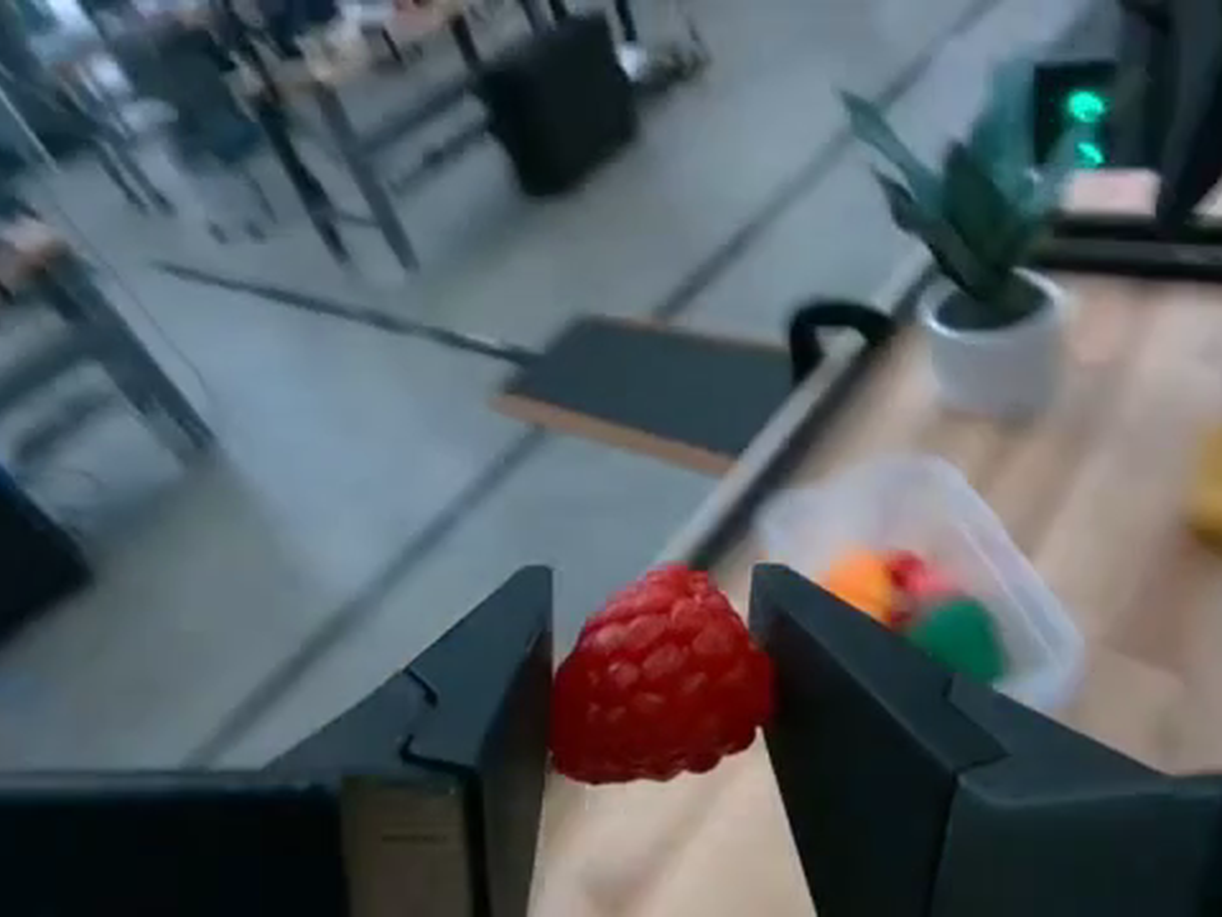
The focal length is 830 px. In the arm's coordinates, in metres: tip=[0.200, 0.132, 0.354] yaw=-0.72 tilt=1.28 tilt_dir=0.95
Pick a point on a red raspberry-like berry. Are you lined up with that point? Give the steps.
Red raspberry-like berry: at (658, 676)
Spot straight below the gripper: (666, 610)
Offset right in the picture ≈ 0.000 m
Offset up in the picture ≈ -0.017 m
Picture right, in the arm's axes = (cos(yaw), sin(yaw)) = (cos(-0.72), sin(-0.72)) = (0.752, -0.659)
Picture up, in the arm's axes = (-sin(yaw), cos(yaw)) = (0.659, 0.752)
Move = offset right × picture right + offset up × picture up = 0.000 × (0.752, -0.659) + (-0.017) × (0.659, 0.752) = (-0.011, -0.013) m
Goal = tip + move = (0.200, 0.132) + (-0.011, -0.013) = (0.189, 0.119) m
Distance to move = √((-0.011)² + (-0.013)²) = 0.017 m
Lined up (within 0.02 m)? 0.017 < 0.02, so yes
